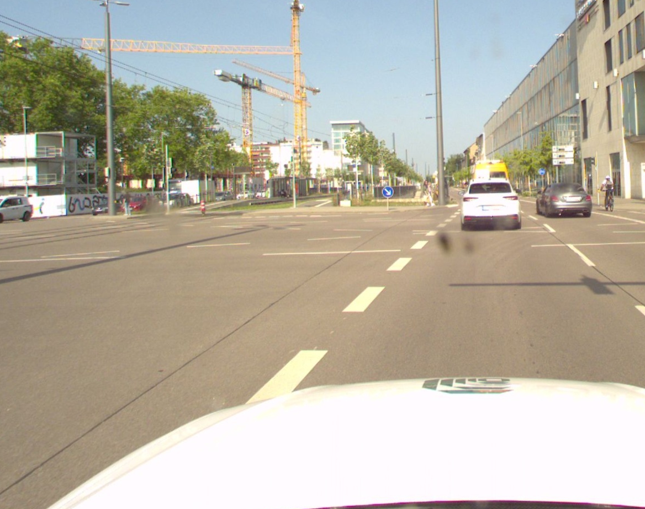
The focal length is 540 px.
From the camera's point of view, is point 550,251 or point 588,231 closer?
point 550,251

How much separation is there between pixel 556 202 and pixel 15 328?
1712 cm

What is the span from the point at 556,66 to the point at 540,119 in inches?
453

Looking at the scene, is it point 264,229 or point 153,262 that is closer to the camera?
point 153,262

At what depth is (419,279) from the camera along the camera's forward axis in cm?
838

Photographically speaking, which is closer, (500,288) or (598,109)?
(500,288)

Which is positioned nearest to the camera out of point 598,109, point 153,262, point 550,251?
point 550,251

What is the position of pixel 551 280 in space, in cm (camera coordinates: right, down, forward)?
(336, 44, 745)

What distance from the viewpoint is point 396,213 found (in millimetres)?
27475

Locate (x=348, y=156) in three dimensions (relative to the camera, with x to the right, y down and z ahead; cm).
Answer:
(219, -726, 4065)

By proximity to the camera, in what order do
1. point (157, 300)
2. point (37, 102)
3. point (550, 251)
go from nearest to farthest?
point (157, 300) < point (550, 251) < point (37, 102)

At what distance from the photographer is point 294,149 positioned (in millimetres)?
36826

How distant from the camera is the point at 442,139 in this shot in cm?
3397

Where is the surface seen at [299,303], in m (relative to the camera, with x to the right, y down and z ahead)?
(-0.20, 0.58, 7.13)

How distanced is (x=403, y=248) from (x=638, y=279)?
5.57 metres

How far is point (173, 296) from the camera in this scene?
8150 millimetres

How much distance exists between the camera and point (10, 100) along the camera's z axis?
71885 mm

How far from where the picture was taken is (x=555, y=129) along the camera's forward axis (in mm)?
57509

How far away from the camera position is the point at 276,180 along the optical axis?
71.2 m

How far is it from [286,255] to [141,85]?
80.6m

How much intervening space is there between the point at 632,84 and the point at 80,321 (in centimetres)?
3784

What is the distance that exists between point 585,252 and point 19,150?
65917mm

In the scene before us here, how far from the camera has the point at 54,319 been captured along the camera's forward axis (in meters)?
7.14
